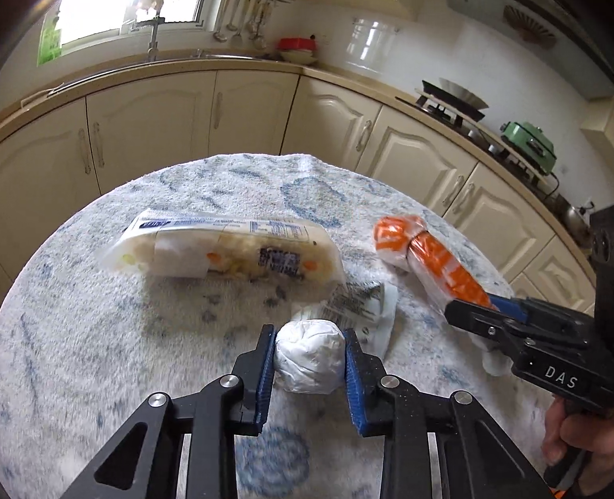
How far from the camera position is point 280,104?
912 millimetres

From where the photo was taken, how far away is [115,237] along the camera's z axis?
187mm

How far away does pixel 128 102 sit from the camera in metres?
0.454

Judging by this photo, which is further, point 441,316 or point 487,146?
point 487,146

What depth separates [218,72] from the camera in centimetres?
61.0

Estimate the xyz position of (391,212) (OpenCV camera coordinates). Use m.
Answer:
(0.111, -0.051, 0.323)

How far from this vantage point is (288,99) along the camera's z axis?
929mm

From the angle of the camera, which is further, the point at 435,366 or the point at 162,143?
the point at 162,143

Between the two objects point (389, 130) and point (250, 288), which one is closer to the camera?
point (250, 288)

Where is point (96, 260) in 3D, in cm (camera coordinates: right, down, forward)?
(-17.9, 0.4, 16.1)

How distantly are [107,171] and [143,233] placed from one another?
582 mm

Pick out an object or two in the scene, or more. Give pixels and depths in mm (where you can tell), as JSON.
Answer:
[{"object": "crumpled white wad", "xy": [309, 362], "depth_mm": 97}, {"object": "flattened printed wrapper", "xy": [358, 308]}, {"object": "long clear food packet", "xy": [231, 252]}]

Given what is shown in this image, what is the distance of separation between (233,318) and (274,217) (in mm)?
120

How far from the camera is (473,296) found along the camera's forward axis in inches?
6.76

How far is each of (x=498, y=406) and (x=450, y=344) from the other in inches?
3.42

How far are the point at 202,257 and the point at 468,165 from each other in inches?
34.23

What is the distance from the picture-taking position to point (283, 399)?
134mm

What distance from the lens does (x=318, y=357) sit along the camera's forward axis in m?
0.098
